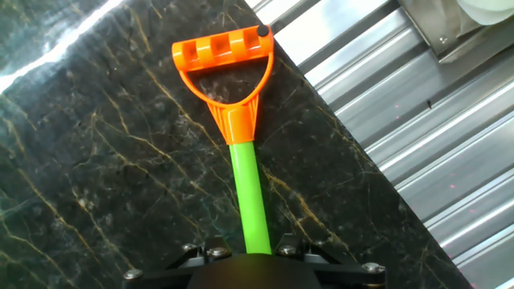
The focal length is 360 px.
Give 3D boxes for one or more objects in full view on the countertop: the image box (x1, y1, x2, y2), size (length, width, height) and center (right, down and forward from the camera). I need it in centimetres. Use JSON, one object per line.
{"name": "orange green toy shovel", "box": [172, 26, 274, 254], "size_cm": [17.3, 7.5, 2.3], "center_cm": [-1.4, 0.0, 29.0]}

